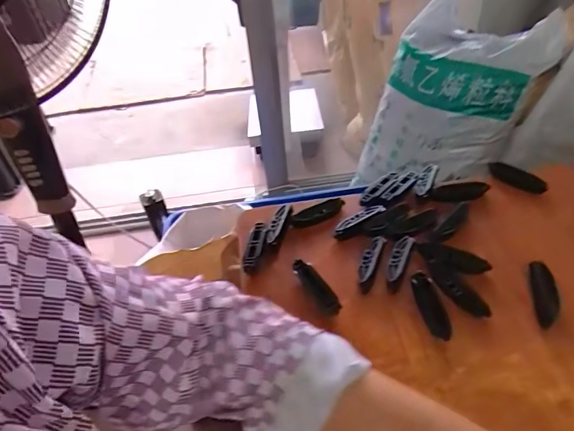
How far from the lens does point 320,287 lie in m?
0.437

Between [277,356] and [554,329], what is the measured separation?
11.70 inches

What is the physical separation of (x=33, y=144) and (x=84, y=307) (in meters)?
0.595

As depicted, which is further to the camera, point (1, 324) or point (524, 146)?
point (524, 146)

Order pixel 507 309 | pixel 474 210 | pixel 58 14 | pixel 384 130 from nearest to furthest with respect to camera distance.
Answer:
pixel 507 309, pixel 474 210, pixel 58 14, pixel 384 130

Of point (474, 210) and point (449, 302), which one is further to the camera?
point (474, 210)

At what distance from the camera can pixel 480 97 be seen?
3.097 feet

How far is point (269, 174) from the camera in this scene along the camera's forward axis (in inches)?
64.85

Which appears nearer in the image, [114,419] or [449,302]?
[114,419]

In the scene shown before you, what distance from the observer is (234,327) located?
0.286m

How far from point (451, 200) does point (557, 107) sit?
556 millimetres

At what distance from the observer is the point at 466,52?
93.6 centimetres

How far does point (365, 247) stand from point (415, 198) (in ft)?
0.413

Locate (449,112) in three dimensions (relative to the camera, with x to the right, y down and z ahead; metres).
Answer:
(0.392, -0.249, 0.986)

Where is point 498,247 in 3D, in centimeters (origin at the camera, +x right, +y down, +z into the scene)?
(24.7, 3.7, 47.6)

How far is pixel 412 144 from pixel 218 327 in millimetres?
889

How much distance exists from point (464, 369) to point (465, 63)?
0.768 meters

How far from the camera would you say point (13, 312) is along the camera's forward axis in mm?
180

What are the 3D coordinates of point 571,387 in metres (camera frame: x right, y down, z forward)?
(0.253, 0.153, 0.363)

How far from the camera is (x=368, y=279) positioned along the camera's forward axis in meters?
0.450

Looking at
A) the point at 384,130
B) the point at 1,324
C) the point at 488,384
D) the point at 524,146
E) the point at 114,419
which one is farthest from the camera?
the point at 384,130

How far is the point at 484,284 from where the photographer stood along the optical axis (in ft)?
1.452

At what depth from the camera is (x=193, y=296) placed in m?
0.291
